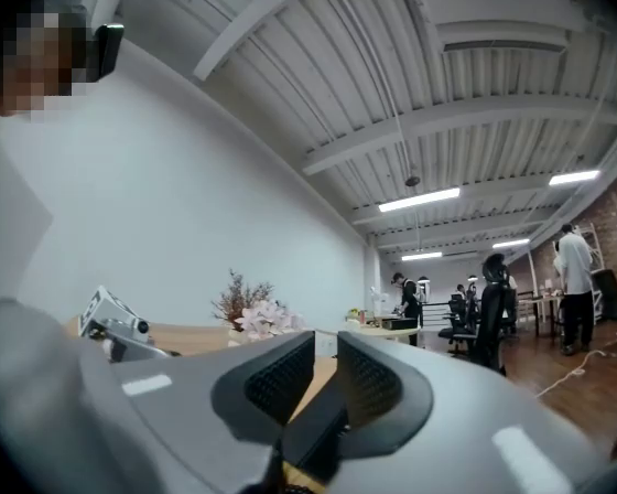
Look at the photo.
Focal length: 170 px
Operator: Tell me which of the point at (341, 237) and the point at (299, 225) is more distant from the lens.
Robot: the point at (341, 237)
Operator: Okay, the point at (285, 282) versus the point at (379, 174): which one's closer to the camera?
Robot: the point at (285, 282)
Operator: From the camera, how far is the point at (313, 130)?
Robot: ~1.90 metres
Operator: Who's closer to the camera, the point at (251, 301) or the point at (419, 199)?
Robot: the point at (251, 301)
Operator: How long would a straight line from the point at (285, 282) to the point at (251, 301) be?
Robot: ~1.40 metres
